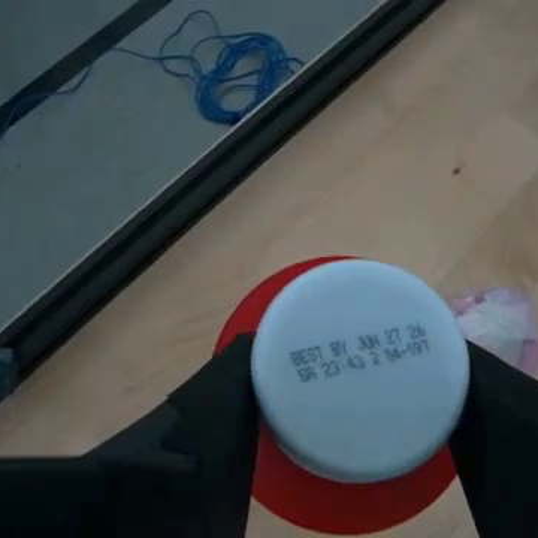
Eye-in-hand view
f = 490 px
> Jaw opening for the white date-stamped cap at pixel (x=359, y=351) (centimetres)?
3.7
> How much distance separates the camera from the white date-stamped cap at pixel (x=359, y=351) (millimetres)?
82
